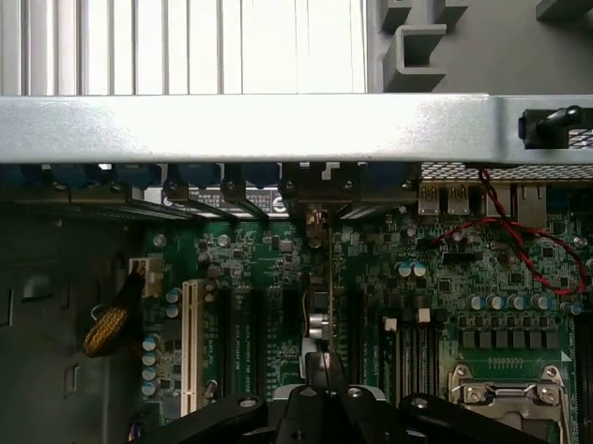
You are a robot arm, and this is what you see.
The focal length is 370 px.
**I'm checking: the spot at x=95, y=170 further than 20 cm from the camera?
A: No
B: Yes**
A

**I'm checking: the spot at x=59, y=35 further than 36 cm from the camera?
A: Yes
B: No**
B

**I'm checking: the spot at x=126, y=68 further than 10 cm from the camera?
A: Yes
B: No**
A

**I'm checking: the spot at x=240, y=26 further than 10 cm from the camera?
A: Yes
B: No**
A

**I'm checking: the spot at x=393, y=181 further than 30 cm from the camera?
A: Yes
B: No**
B

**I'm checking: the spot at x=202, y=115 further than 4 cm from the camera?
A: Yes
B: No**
A

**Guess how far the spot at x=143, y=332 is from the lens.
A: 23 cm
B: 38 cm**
A

